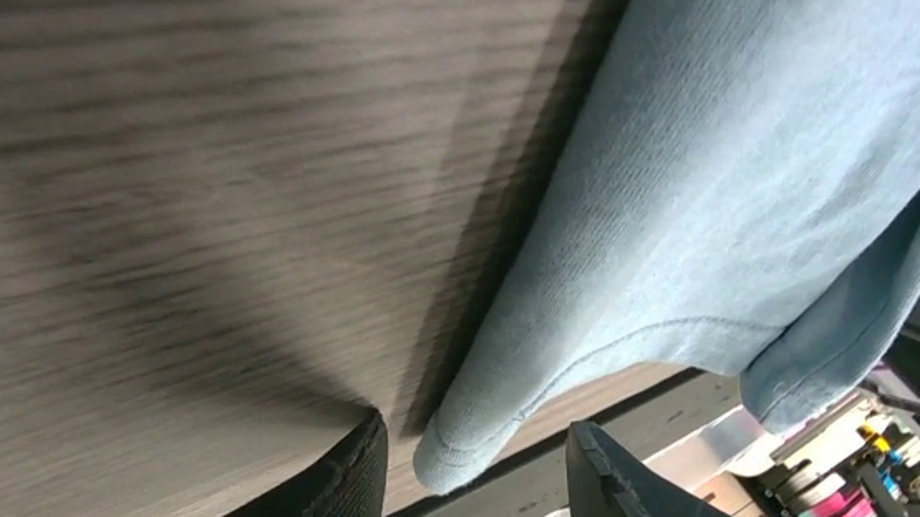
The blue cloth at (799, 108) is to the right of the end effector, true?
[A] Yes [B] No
[A]
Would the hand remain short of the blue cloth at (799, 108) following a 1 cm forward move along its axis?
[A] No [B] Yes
[B]
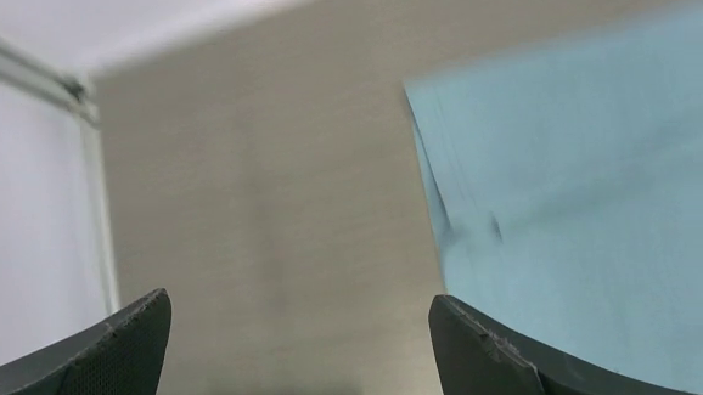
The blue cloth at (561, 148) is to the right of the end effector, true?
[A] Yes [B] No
[A]
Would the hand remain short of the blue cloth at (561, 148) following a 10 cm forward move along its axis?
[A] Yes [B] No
[A]
